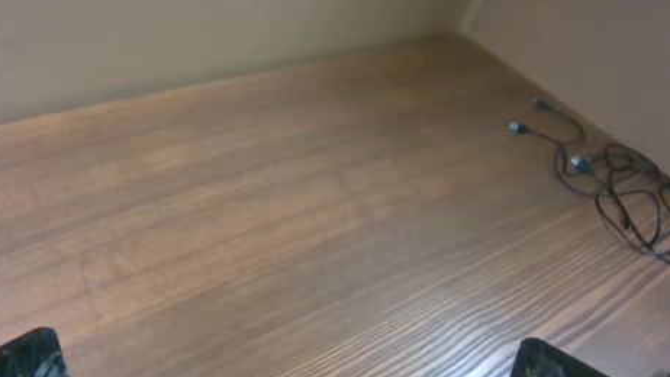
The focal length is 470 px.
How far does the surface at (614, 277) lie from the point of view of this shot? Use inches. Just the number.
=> 27.5
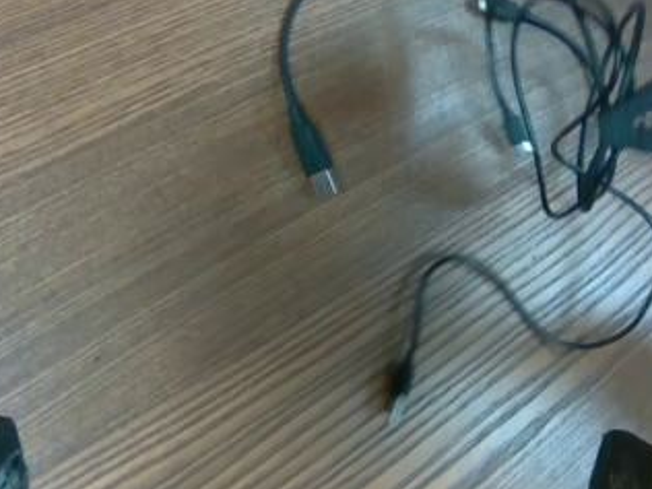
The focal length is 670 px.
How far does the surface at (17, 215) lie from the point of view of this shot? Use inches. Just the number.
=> 11.3
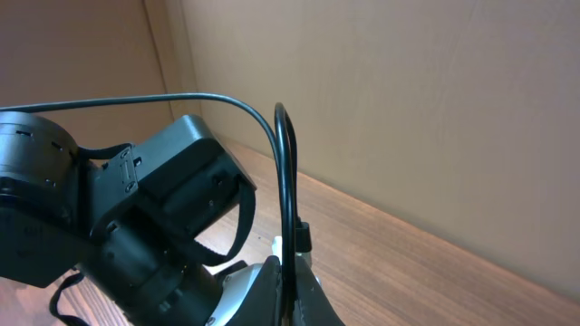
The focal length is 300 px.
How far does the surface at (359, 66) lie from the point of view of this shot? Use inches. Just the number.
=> 23.6
